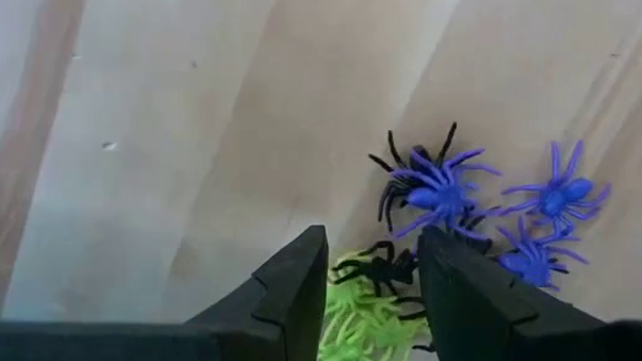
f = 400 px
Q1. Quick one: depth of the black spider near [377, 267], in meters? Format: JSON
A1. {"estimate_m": 0.123}

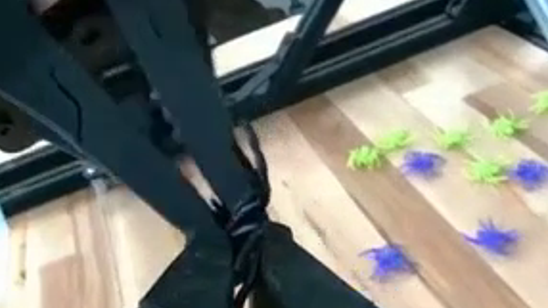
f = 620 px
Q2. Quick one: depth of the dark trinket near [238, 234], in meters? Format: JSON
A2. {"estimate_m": 0.104}

